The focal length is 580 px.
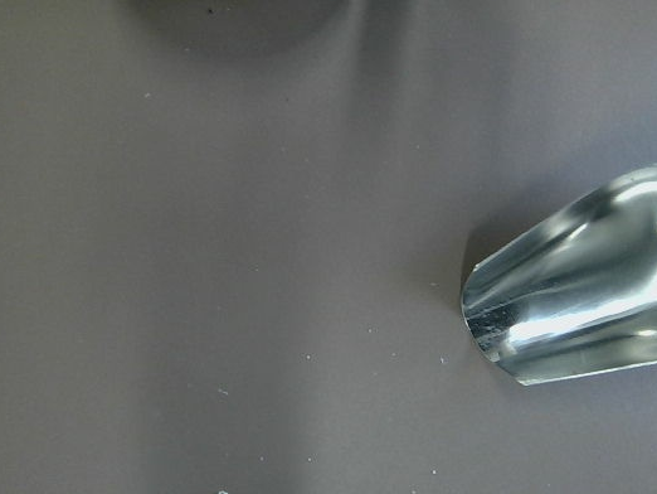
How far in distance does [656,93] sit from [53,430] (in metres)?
0.39

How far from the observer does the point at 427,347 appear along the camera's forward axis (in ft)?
1.07

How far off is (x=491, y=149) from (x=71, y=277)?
0.25 meters

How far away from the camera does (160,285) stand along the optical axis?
0.33m

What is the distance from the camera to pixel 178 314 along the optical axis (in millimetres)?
331

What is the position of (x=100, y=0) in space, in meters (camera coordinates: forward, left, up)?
(0.329, 0.128, 0.138)

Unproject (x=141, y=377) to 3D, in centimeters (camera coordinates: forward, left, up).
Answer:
(33.3, 10.5, -7.3)

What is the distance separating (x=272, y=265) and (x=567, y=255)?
0.16 m

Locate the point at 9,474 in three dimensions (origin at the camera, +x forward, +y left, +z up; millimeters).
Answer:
(337, 180, -129)

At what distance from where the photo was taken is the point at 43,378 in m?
0.34

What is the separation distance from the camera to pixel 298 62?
326 millimetres

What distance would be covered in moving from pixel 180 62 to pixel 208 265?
0.12 meters

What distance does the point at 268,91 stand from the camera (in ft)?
1.07

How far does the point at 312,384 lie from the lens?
32.9 cm

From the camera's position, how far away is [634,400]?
32.3cm

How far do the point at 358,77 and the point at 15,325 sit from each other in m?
0.24

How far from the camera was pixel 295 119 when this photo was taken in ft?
1.07

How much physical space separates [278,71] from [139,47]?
7.9 cm
